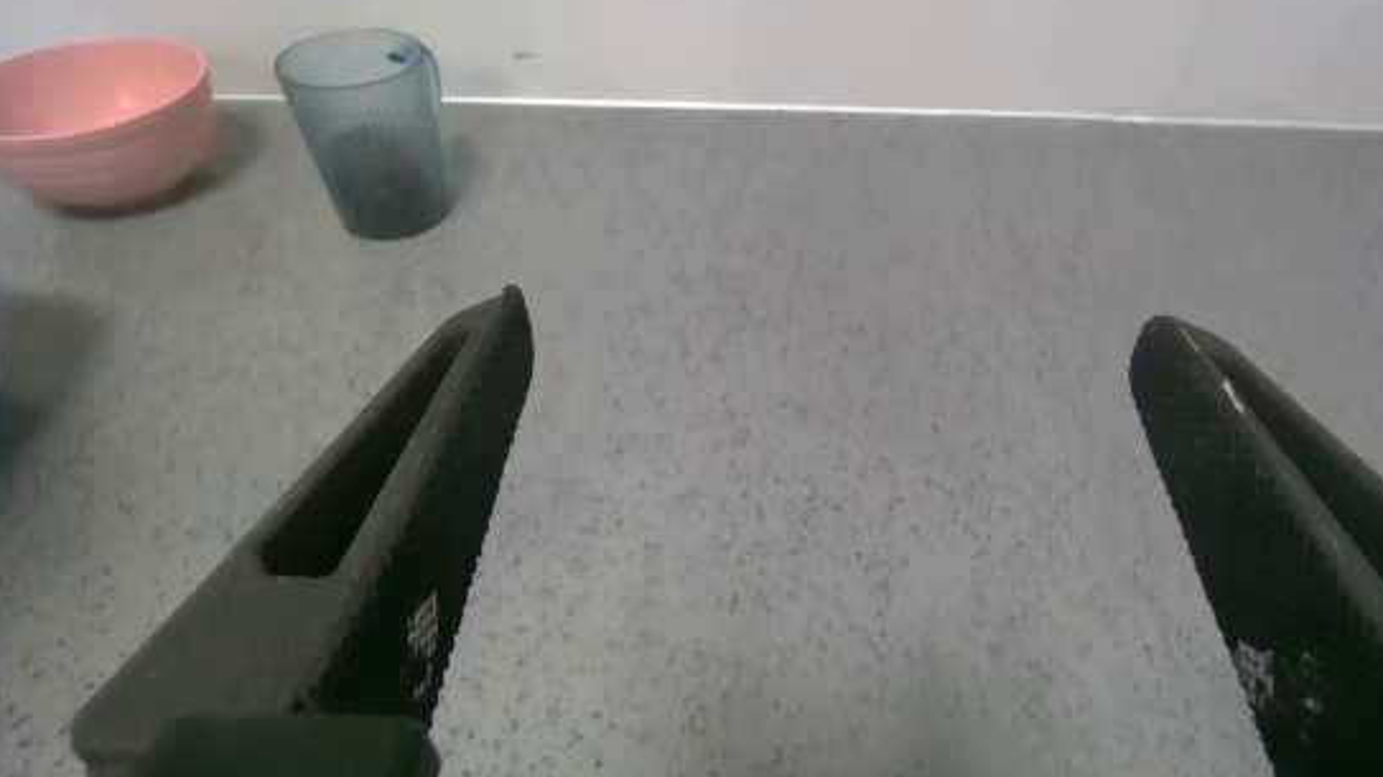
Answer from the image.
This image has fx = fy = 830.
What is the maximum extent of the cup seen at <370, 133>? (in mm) Roughly 132mm.
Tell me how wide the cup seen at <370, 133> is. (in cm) Roughly 8.2cm.
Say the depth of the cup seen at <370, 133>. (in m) Roughly 0.490m.
